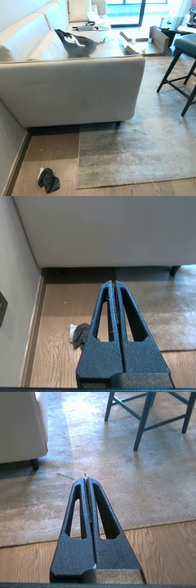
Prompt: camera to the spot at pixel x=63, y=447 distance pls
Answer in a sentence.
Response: The image puts the spot at pixel x=63, y=447 at a depth of 111.8 cm.

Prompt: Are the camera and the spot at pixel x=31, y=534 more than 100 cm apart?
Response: No.

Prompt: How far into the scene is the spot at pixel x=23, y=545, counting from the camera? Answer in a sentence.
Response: Along the camera's viewing axis, the spot at pixel x=23, y=545 is 73.6 cm out.

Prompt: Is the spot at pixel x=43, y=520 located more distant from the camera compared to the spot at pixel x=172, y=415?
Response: No.

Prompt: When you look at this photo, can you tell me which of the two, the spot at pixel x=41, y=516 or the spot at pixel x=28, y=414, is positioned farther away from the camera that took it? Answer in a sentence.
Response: Between the spot at pixel x=41, y=516 and the spot at pixel x=28, y=414, the one lying at greater depth is the spot at pixel x=41, y=516.

